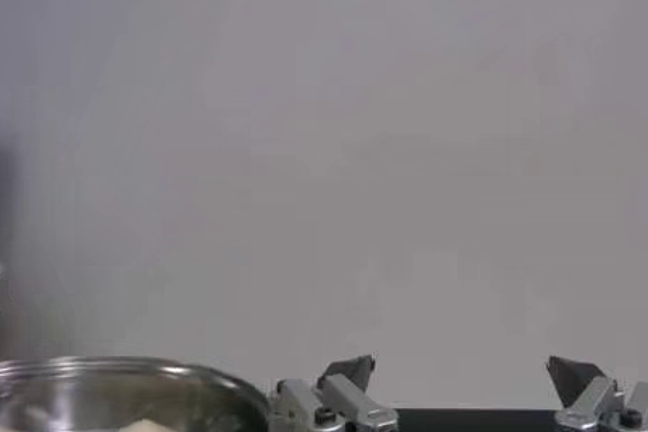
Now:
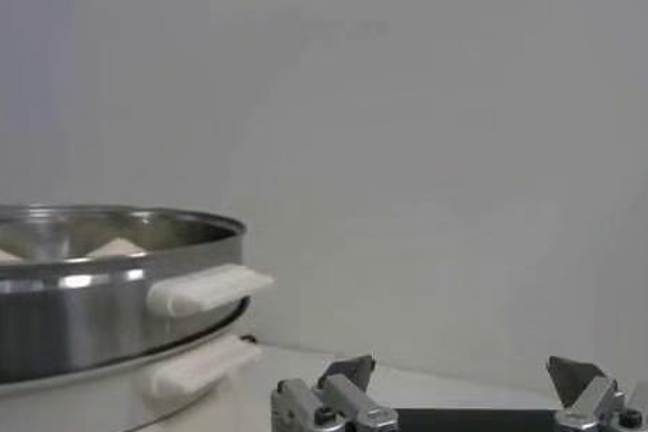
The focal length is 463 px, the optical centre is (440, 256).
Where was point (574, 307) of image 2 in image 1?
out of view
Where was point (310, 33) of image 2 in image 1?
[421, 170]
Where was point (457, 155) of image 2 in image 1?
[578, 338]
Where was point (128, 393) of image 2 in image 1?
out of view
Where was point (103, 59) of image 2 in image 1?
[226, 175]
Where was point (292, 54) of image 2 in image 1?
[399, 191]
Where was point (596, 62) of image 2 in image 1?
out of view
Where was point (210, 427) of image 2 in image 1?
out of view
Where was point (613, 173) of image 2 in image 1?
out of view
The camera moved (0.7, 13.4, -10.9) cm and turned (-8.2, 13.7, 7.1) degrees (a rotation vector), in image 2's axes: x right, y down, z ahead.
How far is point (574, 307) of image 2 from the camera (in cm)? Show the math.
Match in image 1: out of view, so can't triangulate
Estimated depth ≈ 60.0 cm
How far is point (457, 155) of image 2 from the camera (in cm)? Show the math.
Match in image 1: (578, 338)
Lens distortion: small
Corrected for the turn = (578, 338) rotated by (8.2, -13.7, -7.1) degrees = (467, 259)
Parallax in y = 259 − 155 = 104 px
Pixels from centre = 259 − 256 = 3 px
Depth = (focal length × move down − pixels from centre × move ahead) ÷ parallax = (463 × 13.4 − 3 × (-10.9)) ÷ 104 = (6204.2 − (-32.7)) ÷ 104 = 6236.9 ÷ 104 = 60.0 cm
